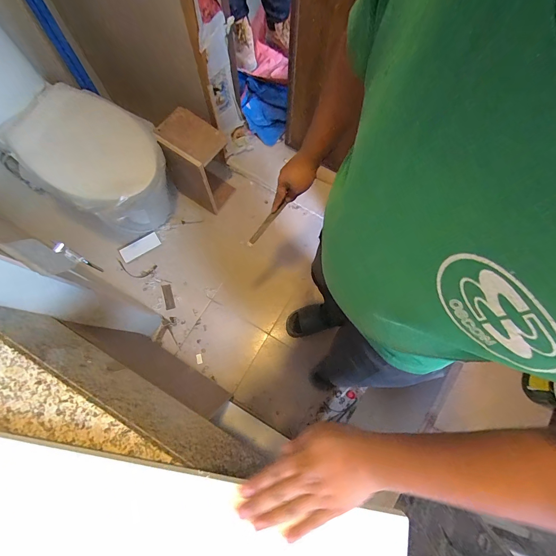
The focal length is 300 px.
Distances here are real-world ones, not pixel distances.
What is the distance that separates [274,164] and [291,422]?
1194mm

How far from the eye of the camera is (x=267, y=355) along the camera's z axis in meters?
1.31

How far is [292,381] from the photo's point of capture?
1304mm

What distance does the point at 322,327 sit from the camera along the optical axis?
50.87 inches

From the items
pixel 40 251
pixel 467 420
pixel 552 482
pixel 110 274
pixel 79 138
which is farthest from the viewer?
pixel 110 274

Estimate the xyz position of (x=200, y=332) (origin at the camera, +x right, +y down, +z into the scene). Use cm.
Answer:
(-34.5, 24.1, 132.5)

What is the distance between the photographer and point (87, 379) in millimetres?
492

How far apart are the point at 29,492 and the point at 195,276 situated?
3.355ft

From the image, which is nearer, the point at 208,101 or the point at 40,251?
the point at 40,251

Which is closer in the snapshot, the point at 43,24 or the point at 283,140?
the point at 43,24

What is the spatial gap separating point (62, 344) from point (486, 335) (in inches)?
26.64

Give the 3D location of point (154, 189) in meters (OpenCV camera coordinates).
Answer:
(-0.442, -0.317, 1.074)

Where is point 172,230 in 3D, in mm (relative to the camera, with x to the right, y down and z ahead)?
(-506, -226, 1432)

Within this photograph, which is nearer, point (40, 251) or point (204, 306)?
point (40, 251)

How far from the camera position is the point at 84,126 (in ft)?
3.82

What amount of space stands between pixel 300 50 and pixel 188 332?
1142 millimetres

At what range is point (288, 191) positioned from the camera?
0.67 m

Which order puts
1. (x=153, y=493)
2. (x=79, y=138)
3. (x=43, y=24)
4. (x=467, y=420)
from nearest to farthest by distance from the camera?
(x=153, y=493) < (x=467, y=420) < (x=43, y=24) < (x=79, y=138)

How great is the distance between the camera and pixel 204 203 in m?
1.42

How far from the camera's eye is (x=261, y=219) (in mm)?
1479

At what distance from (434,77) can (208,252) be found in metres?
1.31

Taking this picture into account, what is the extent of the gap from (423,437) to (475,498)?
0.07 m

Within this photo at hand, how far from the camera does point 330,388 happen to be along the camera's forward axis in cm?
128.6
